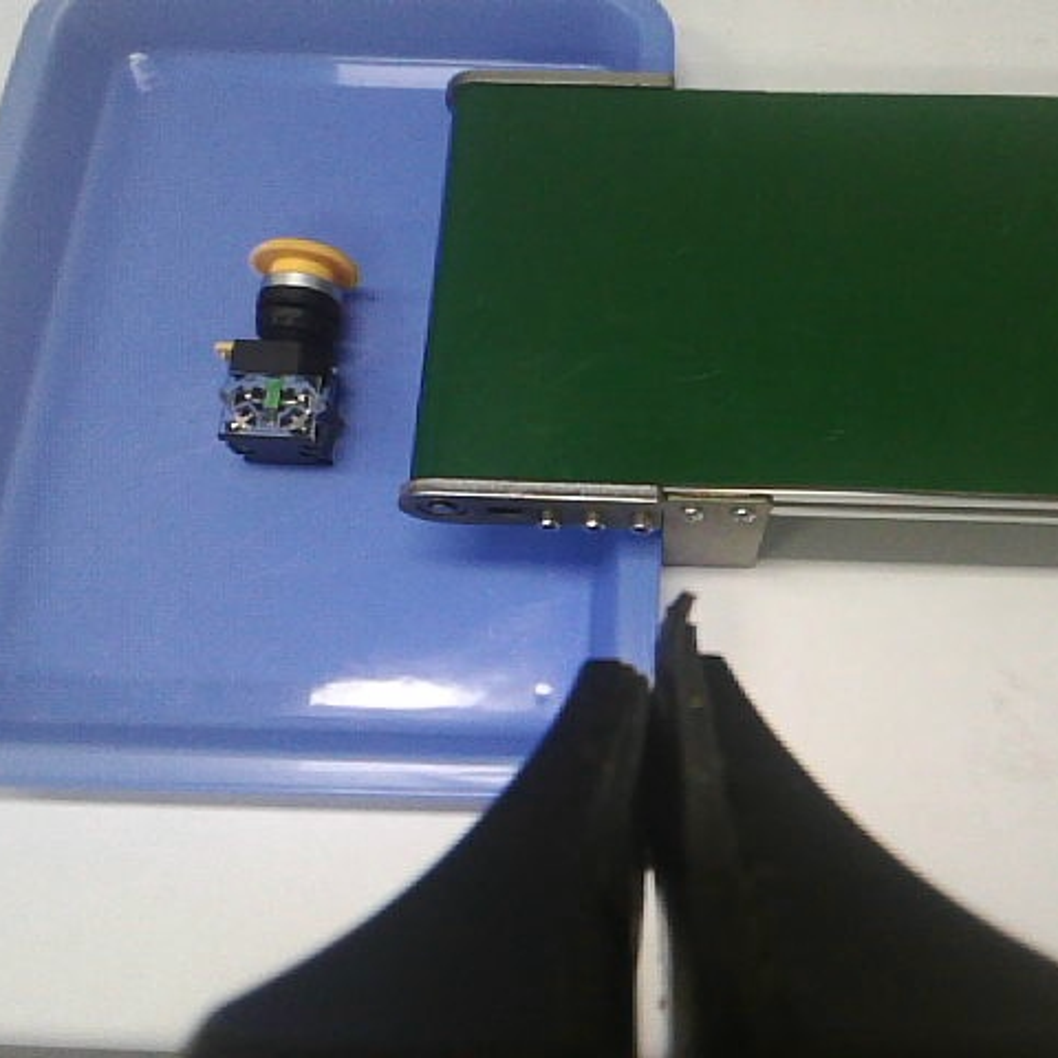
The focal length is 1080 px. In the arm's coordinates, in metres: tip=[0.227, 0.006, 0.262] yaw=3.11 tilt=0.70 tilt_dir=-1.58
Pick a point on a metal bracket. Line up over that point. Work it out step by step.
Metal bracket: pixel (710, 527)
Where the gripper would land: (638, 848)
Gap right in the image ≈ 0.020 m
Gap up in the image ≈ 0.095 m
Image right, in the arm's axes = (cos(yaw), sin(yaw)) = (cos(3.11), sin(3.11)) = (-1.000, 0.032)
Image up, in the arm's axes = (-sin(yaw), cos(yaw)) = (-0.032, -1.000)
Move = gap right · image right + gap up · image up = 0.020 · (-1.000, 0.032) + 0.095 · (-0.032, -1.000) = (-0.023, -0.094) m
New position = tip + move = (0.227, 0.006) + (-0.023, -0.094) = (0.204, -0.088) m
Distance to move = √((-0.023)² + (-0.094)²) = 0.097 m
Lined up before the move (within 0.02 m)? 0.097 ≥ 0.02, so no
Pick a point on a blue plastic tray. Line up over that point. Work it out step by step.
Blue plastic tray: pixel (181, 618)
Where the gripper would land: (638, 848)
Gap right in the image ≈ -0.159 m
Gap up in the image ≈ 0.072 m
Image right, in the arm's axes = (cos(yaw), sin(yaw)) = (cos(3.11), sin(3.11)) = (-1.000, 0.032)
Image up, in the arm's axes = (-sin(yaw), cos(yaw)) = (-0.032, -1.000)
Move = gap right · image right + gap up · image up = -0.159 · (-1.000, 0.032) + 0.072 · (-0.032, -1.000) = (0.157, -0.077) m
New position = tip + move = (0.227, 0.006) + (0.157, -0.077) = (0.384, -0.071) m
Distance to move = √(0.157² + (-0.077)²) = 0.175 m
Lined up before the move (within 0.02 m)? 0.175 ≥ 0.02, so no
